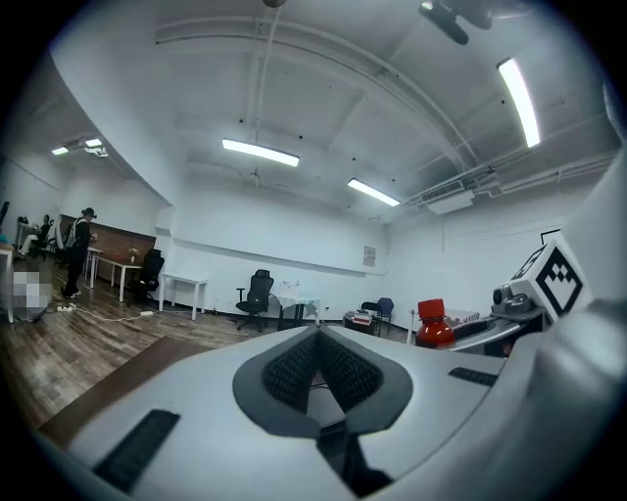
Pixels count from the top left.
Operator: Tell me how far into the scene the spot at (302, 247) sits, measured from the camera.
1) 0.80 m
2) 3.72 m
3) 1.72 m
4) 0.37 m
Robot: 2)
Operator: how far is the spot at (187, 195) from the spot at (302, 247) in real life
1) 6.58 m
2) 3.17 m
3) 4.57 m
4) 9.48 m
Robot: 2)
Operator: Is the spot at (400, 237) more remote from the camera than the spot at (187, 195)?
1) Yes
2) No
Robot: 1)
Operator: Of the spot at (251, 219) and the spot at (324, 215), which lies nearer to the camera?
1) the spot at (251, 219)
2) the spot at (324, 215)
Robot: 1)
Operator: How distant is the spot at (400, 237) from the spot at (308, 206)?
1) 1.56 m
2) 2.98 m
Robot: 2)
Operator: Please report the distance between the lens and the spot at (308, 206).
1) 3.87 m
2) 7.06 m
3) 2.12 m
4) 12.86 m
Robot: 1)
Operator: I'd like to know the distance between the spot at (324, 215) and the spot at (368, 205).
1) 2.03 m
2) 0.98 m
3) 1.41 m
Robot: 3)
Operator: Depth of the spot at (368, 205) from the viewer?
1) 4.20 m
2) 6.71 m
Robot: 1)
